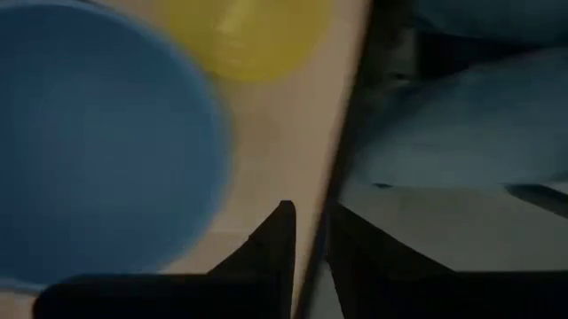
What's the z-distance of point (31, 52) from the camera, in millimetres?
Close to 187 mm.
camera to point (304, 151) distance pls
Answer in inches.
Approximately 10.5 in.
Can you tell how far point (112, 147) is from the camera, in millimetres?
Roughly 229 mm from the viewpoint.
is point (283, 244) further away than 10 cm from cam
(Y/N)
N.
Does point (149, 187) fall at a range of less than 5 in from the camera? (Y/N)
N.
